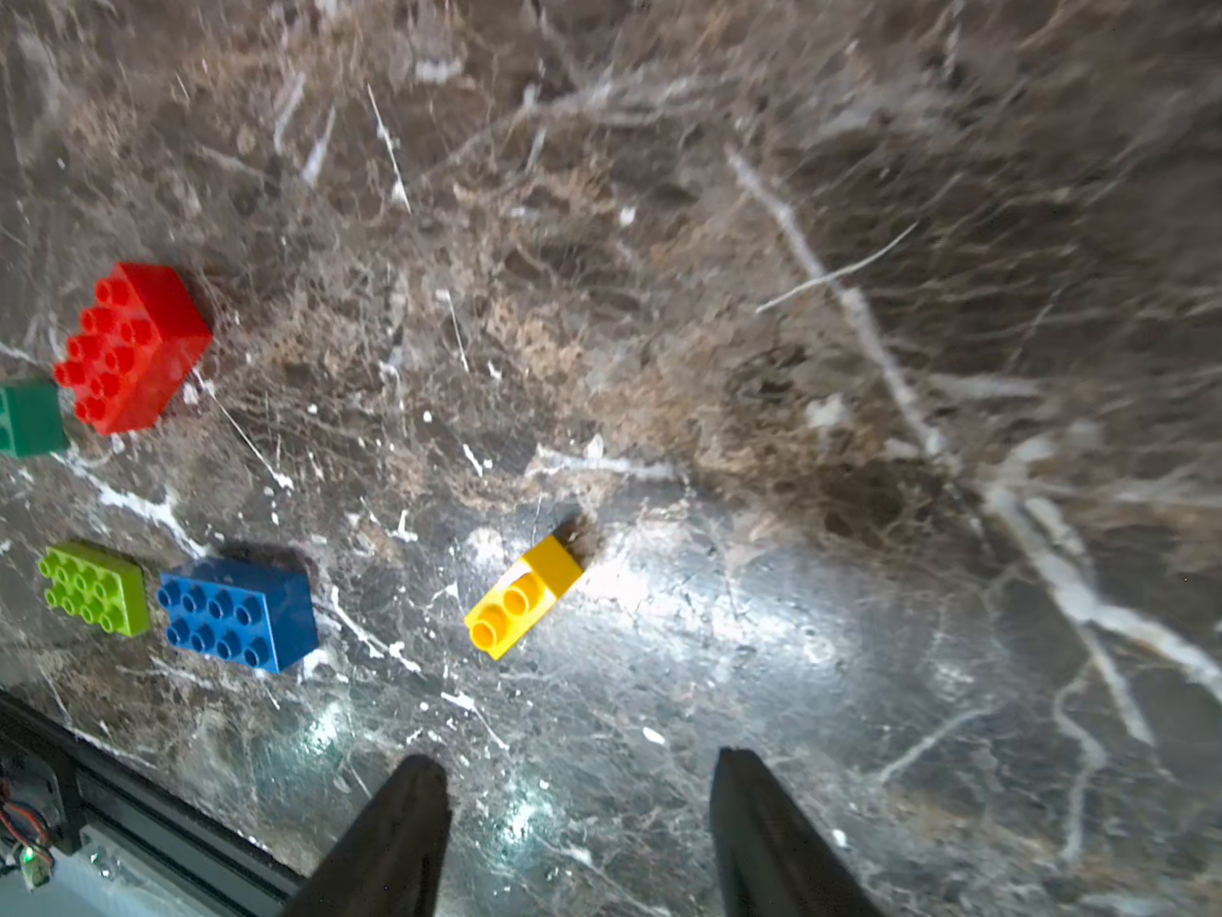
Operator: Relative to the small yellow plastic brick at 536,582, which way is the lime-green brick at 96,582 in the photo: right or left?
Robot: Left
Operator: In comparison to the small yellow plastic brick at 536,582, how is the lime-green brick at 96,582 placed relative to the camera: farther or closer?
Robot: Farther
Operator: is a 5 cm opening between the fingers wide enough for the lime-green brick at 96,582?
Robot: Yes
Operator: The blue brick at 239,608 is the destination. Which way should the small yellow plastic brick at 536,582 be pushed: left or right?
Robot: Left
